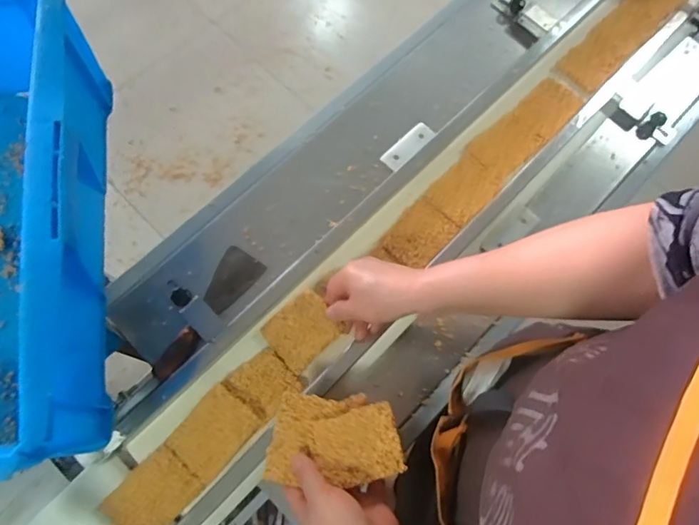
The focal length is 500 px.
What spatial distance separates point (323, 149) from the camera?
26.52 inches

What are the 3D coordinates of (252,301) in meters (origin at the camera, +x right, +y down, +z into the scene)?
(-0.118, 0.047, 0.602)

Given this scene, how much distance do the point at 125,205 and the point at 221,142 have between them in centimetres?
32.5

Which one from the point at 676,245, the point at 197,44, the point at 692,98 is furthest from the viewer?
the point at 197,44

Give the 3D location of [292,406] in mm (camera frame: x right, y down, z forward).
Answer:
(-60, 151, 524)

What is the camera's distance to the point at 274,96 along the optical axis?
152.3cm

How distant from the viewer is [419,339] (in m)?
0.61

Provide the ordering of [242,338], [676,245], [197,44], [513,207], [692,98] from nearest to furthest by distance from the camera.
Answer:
[676,245] < [242,338] < [513,207] < [692,98] < [197,44]

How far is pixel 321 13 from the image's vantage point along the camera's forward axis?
1630 millimetres

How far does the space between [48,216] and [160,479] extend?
0.32 meters

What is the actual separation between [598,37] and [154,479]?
33.50 inches

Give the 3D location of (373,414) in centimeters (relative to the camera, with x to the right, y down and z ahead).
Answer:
(2.4, 15.2, 49.8)

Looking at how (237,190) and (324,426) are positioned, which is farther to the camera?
(237,190)

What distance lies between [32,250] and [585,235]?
1.390 ft

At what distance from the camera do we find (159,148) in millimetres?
1454

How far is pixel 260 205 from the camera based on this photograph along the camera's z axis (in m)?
0.65

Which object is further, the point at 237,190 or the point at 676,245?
the point at 237,190

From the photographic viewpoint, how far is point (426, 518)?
53.6cm

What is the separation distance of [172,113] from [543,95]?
113.0 centimetres

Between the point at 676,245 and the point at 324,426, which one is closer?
the point at 676,245

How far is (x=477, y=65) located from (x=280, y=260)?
409 millimetres

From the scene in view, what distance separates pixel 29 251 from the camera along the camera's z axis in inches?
14.63

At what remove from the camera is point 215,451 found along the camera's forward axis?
55.1 centimetres
